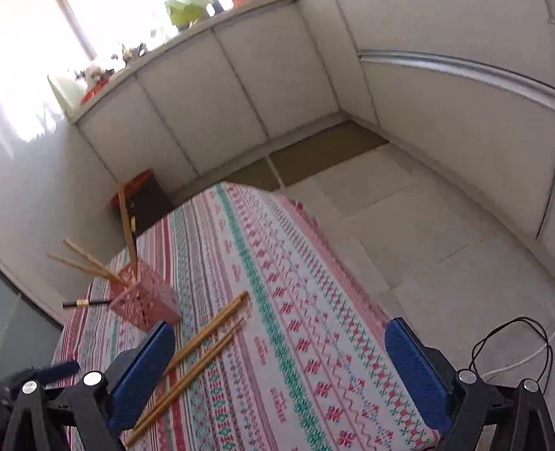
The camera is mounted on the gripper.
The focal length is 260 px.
Estimate depth: the spot at (212, 424). Answer: 221 mm
Work out how far the pink lattice holder at (145, 301) is from the camera's viewpoint. Answer: 324 mm
please estimate depth for the red-rimmed bin at (145, 195) Answer: 1016 mm
